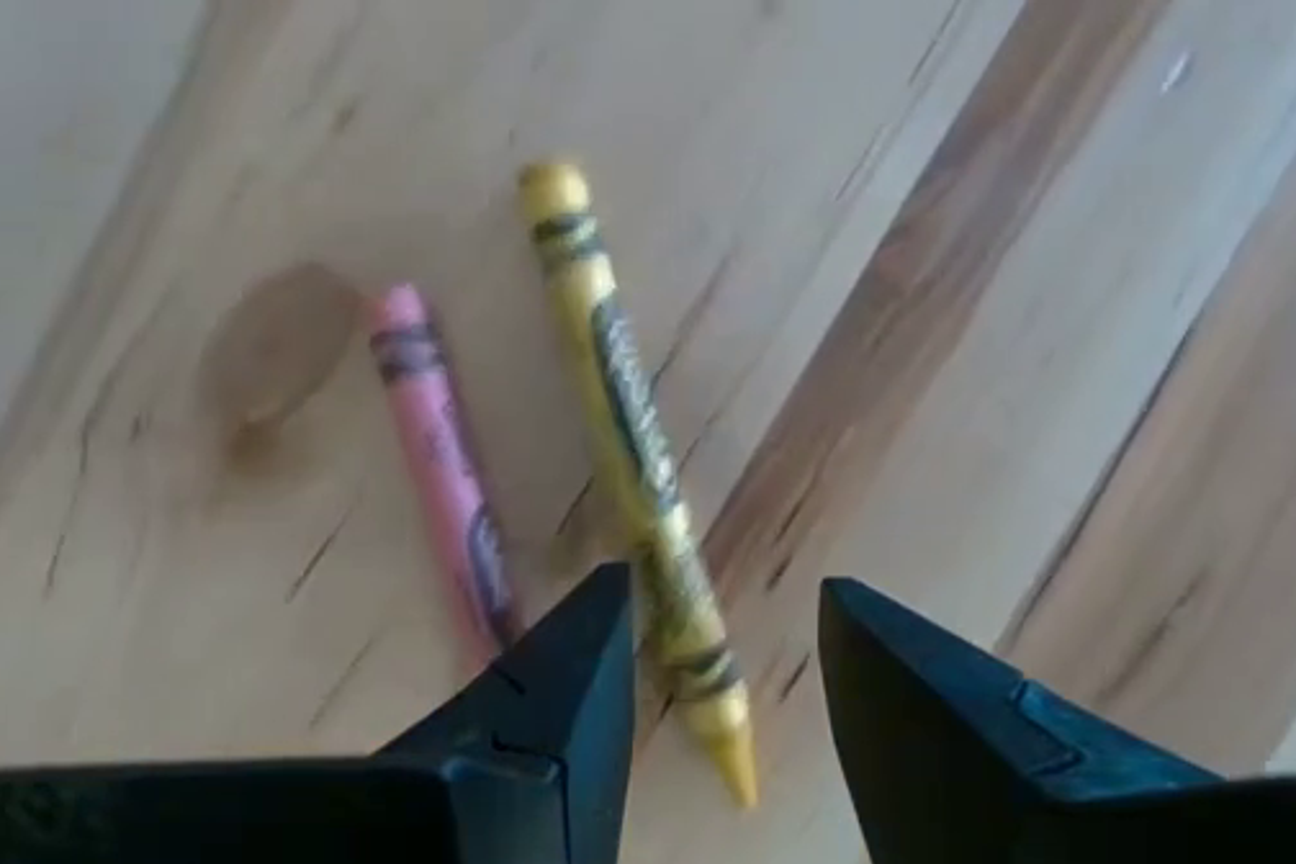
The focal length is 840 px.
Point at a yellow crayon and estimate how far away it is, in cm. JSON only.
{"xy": [628, 438], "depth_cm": 11.8}
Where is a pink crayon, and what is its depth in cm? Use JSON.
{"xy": [405, 343], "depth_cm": 11.7}
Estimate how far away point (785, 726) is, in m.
0.12
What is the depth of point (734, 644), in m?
0.12
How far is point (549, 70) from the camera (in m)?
0.12
